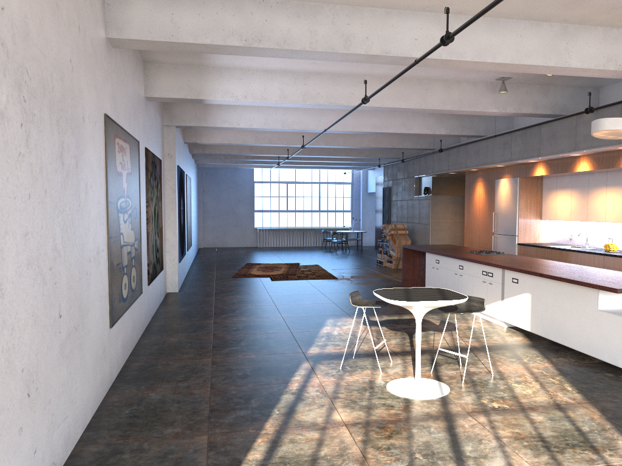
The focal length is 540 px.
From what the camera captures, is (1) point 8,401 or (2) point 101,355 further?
(2) point 101,355

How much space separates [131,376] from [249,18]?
396cm

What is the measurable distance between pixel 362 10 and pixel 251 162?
15346 mm

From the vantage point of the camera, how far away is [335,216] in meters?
25.4

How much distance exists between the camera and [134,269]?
693 centimetres

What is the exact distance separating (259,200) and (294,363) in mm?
18949

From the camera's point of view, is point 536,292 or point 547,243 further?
point 547,243

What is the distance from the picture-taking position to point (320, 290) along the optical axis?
38.0 feet

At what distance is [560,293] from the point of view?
262 inches

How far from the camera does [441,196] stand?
14.9m

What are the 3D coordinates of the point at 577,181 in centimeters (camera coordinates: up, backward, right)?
(122, -1037, 470)

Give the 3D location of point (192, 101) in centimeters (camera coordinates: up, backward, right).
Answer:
(228, -854, -225)

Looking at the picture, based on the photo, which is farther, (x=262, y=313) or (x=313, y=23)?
(x=262, y=313)

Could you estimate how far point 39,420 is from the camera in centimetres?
324

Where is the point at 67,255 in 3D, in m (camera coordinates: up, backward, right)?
(-0.08, -3.88, -1.92)

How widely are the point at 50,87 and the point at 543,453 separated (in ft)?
14.0

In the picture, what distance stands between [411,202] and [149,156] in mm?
9438

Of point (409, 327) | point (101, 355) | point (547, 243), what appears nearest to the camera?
point (101, 355)

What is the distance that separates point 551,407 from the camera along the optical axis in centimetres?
483

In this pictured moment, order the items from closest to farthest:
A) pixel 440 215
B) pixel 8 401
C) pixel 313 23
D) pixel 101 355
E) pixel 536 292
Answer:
pixel 8 401, pixel 101 355, pixel 313 23, pixel 536 292, pixel 440 215

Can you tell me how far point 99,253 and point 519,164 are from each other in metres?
8.94

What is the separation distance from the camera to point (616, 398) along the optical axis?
505 cm

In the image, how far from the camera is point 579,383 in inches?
216
